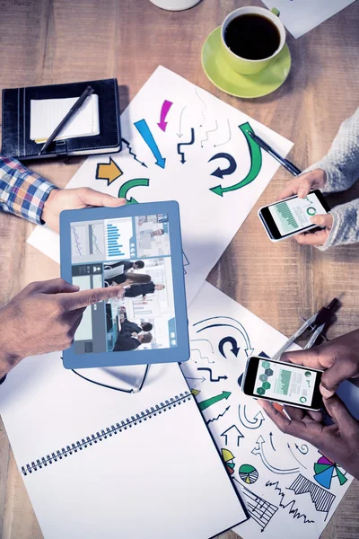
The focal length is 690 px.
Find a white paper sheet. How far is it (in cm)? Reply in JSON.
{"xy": [184, 167], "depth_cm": 116.3}
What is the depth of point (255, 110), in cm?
118.4
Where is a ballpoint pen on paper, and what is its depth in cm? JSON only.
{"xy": [67, 118], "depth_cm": 114.5}
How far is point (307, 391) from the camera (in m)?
1.069
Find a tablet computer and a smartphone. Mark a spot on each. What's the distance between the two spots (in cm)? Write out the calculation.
Tablet computer: at (141, 278), depth ≈ 103.6 cm
Smartphone: at (283, 383), depth ≈ 107.0 cm
Difference in the image plane ≈ 27.0 cm
Depth difference = 107.0 - 103.6 = 3.4 cm
Straight-line distance = √(difference in the image plane² + depth difference²) = √(27.0² + 3.4²) = 27.2 cm
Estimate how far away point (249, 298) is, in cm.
113.0
